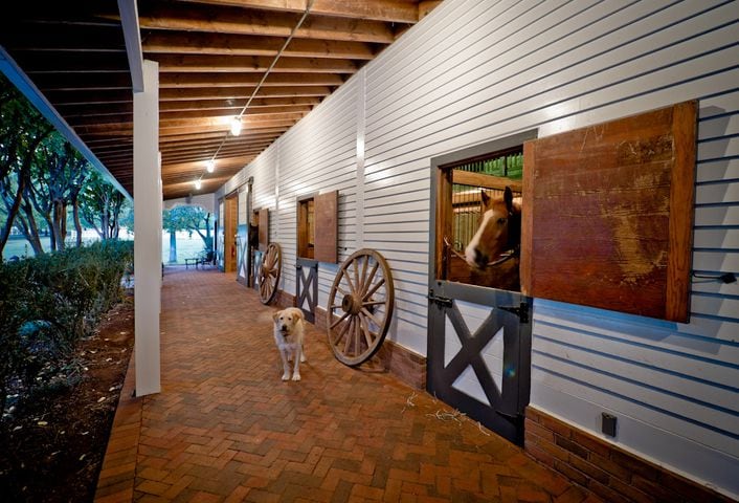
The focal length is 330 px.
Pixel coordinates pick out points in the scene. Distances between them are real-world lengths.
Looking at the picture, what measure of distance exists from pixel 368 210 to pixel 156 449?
11.8 feet

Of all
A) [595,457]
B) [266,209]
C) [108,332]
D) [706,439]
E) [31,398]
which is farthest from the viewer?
[266,209]

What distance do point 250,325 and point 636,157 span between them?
6.34m

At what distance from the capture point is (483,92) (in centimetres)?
317

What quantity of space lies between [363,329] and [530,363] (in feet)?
7.56

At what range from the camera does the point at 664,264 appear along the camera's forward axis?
1.84 m

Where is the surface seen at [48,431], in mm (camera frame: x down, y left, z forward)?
(1628, 2910, 3010)

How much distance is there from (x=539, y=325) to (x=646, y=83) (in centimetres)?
178

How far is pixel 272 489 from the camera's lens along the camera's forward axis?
2281 mm

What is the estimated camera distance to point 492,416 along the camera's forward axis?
3.04 meters

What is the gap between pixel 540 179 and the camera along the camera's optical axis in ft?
8.00

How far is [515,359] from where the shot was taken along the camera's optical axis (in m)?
2.84

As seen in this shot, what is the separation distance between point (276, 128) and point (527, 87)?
6.68 metres

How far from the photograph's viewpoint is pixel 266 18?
3984 millimetres

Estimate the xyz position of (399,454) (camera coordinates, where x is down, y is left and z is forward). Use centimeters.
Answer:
(165, -24, 270)

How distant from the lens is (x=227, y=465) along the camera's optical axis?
2.52 metres

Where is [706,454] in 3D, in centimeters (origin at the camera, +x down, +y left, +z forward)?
(112, -185, 183)

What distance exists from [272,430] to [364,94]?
4609mm

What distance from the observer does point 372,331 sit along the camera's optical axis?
4723 mm

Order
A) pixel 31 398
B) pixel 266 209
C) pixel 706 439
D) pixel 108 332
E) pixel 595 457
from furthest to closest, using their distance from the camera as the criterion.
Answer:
pixel 266 209 → pixel 108 332 → pixel 31 398 → pixel 595 457 → pixel 706 439

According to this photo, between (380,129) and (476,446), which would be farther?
(380,129)

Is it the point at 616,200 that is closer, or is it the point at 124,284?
the point at 616,200

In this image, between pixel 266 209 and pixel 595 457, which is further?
pixel 266 209
